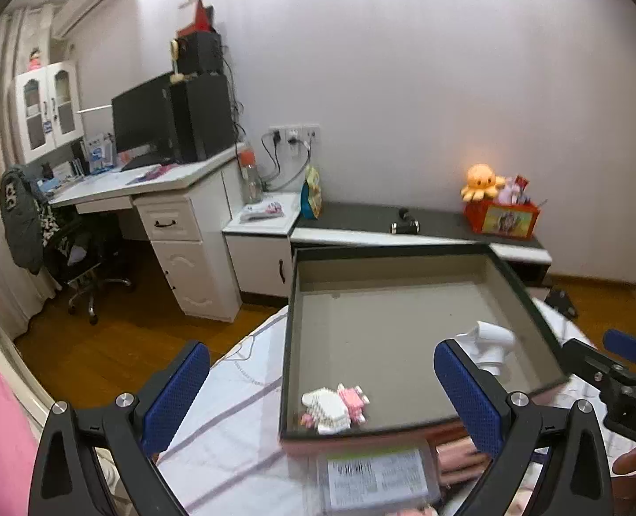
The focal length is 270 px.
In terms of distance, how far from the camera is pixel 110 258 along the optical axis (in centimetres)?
130.0

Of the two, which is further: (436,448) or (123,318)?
(123,318)

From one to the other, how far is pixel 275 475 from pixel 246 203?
1.254m

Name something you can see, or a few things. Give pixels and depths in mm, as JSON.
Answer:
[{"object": "desk", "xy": [150, 185], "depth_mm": 858}, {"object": "shallow dark-rimmed tray", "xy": [423, 249], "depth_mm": 349}, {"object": "labelled packet", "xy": [377, 478], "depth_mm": 146}]

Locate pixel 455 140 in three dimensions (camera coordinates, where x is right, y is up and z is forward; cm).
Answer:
(63.5, 54.6, 105.8)

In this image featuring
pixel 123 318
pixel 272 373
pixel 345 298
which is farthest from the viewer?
pixel 123 318

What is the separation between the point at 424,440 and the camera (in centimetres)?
16.5

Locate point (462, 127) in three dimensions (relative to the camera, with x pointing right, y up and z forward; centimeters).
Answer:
(65.9, 60.2, 101.1)

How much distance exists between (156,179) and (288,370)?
3.184 ft

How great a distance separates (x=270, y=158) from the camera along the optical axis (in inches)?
50.42

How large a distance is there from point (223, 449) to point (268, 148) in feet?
4.234

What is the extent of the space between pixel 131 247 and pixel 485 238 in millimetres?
2431

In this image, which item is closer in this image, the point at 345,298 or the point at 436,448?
the point at 436,448

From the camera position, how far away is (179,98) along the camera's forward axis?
84.1cm

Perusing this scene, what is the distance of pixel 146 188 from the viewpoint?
868 millimetres

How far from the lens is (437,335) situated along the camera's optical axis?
28.6cm

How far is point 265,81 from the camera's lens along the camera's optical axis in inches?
41.93

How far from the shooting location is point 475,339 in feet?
0.723
